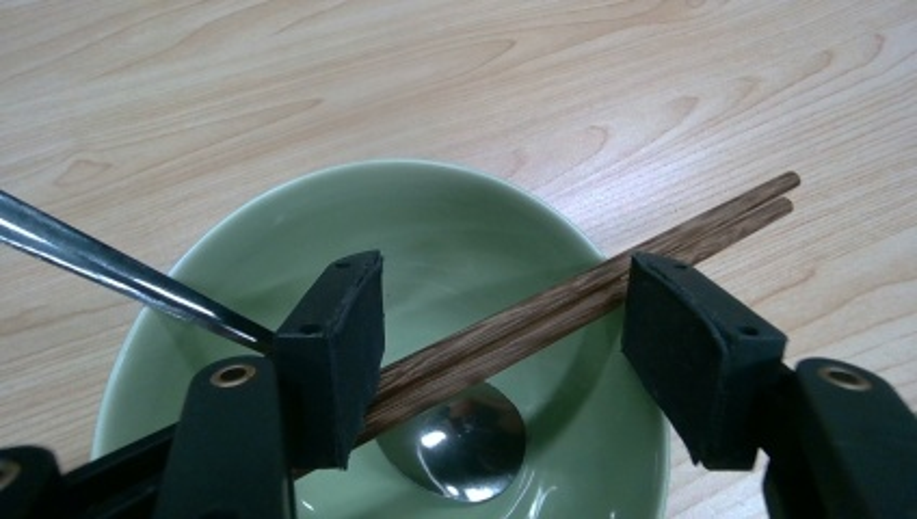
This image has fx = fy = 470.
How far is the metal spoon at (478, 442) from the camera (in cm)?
14.1
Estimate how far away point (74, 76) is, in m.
0.21
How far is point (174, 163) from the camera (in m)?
0.20
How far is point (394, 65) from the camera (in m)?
0.22
